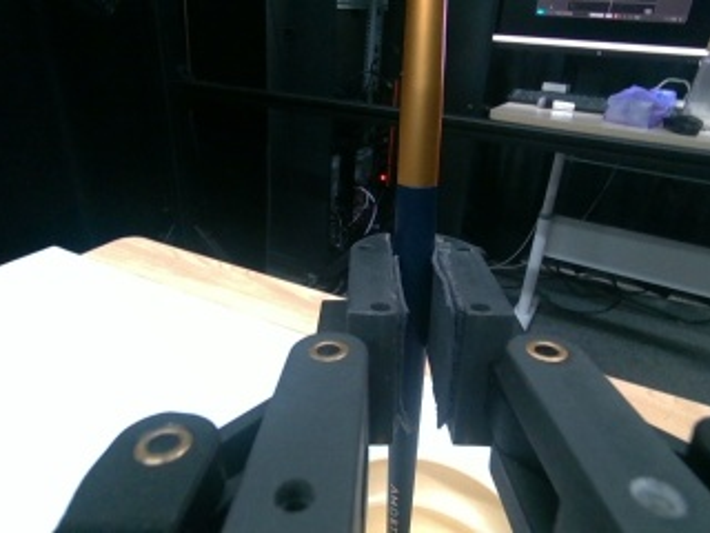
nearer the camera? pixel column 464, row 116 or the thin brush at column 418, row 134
The thin brush at column 418, row 134 is in front.

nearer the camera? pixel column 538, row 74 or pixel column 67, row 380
Pixel column 67, row 380 is in front.

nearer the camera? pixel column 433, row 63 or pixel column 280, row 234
Pixel column 433, row 63 is in front.

